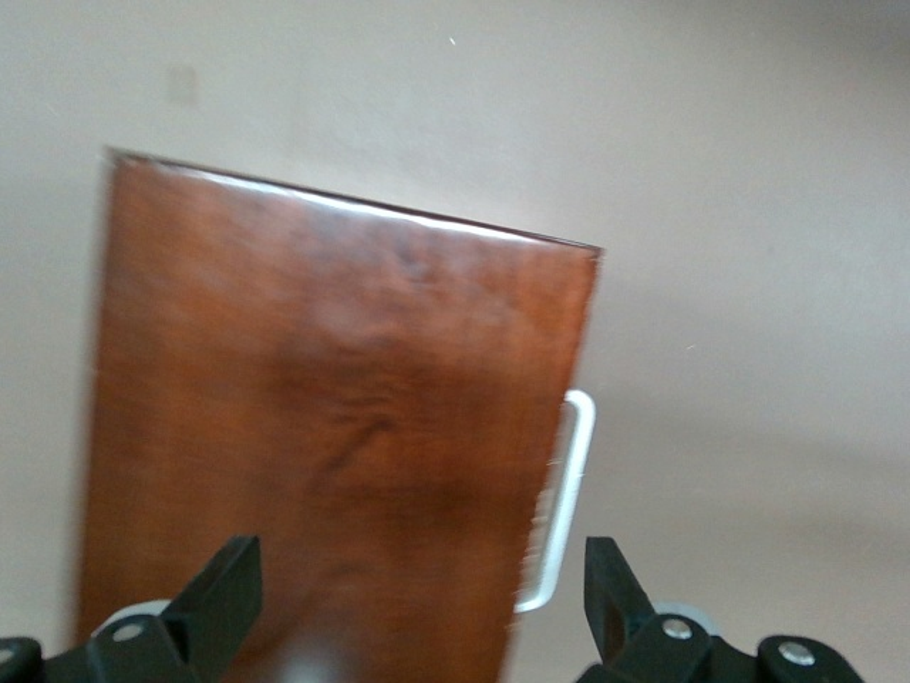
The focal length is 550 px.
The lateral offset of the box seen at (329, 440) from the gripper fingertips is 0.062 m left.
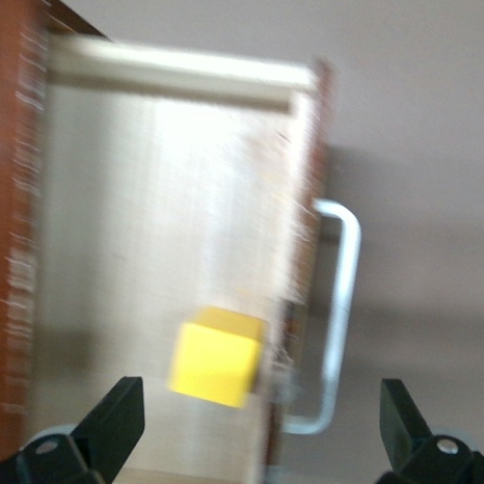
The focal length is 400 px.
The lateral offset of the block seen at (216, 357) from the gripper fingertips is 0.036 m left.
